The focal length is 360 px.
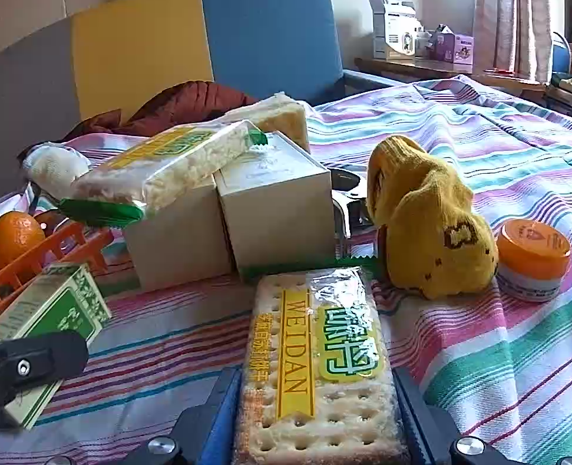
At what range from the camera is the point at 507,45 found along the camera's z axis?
1.173m

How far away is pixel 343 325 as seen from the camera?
0.122m

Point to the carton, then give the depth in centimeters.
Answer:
(50, 321), 12.0 centimeters

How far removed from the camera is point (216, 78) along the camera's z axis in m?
0.902

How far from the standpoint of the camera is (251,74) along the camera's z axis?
92.2 centimetres

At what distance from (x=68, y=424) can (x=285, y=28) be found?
3.406ft

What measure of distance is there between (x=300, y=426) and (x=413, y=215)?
0.301 feet

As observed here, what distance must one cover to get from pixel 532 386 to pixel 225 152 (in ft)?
0.568

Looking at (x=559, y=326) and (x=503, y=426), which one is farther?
(x=559, y=326)

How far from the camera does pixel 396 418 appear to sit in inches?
3.44

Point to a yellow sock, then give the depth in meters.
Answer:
(427, 227), 0.135 meters

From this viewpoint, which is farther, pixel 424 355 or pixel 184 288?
pixel 184 288

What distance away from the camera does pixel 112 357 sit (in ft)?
0.465

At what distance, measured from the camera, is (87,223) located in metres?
0.136

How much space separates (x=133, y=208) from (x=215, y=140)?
0.062 m

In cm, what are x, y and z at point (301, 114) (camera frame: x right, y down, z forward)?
(1.0, -8.7, 25.8)

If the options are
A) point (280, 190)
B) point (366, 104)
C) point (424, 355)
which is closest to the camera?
point (424, 355)

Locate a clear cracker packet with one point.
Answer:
(316, 356)

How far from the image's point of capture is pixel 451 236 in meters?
0.131

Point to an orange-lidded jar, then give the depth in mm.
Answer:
(534, 256), 138 mm

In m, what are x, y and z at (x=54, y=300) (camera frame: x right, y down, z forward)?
(-0.094, 0.024, 0.124)
